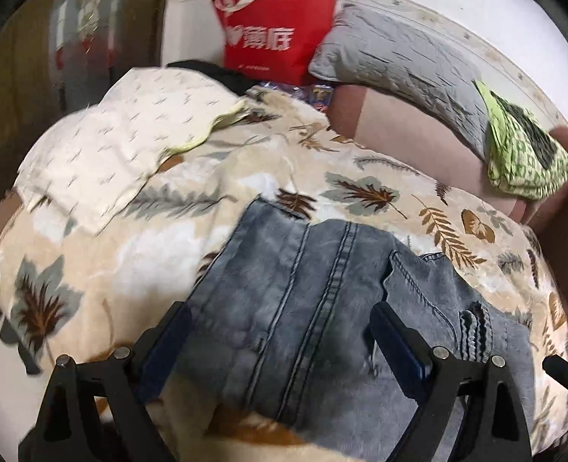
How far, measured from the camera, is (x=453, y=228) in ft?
1.194

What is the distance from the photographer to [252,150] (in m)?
0.288

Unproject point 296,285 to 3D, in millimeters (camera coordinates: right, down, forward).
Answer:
(9, 42, 175)

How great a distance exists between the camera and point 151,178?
28.1cm

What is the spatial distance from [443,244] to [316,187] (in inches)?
9.07

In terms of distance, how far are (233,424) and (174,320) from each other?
97 millimetres

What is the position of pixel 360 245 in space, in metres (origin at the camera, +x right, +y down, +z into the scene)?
(0.067, 0.013, 0.199)

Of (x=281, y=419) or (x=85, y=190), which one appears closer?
(x=281, y=419)

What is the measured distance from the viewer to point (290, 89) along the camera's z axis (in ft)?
1.935

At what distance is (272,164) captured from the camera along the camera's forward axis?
296 mm

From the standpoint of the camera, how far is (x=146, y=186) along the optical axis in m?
0.268

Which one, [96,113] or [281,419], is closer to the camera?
[281,419]

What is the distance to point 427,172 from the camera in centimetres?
57.4

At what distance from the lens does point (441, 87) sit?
439 millimetres

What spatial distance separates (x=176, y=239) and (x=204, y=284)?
66mm

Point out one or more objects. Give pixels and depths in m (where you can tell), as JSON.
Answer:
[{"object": "grey pillow", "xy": [406, 61], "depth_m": 0.444}, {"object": "pants", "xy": [318, 282], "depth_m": 0.176}, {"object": "cream blanket", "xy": [242, 176], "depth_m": 0.257}, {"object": "red shopping bag", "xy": [276, 34]}, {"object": "green patterned cloth", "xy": [520, 156]}]

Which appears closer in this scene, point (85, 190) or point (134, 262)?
point (134, 262)

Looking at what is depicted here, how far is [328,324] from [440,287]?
174 mm
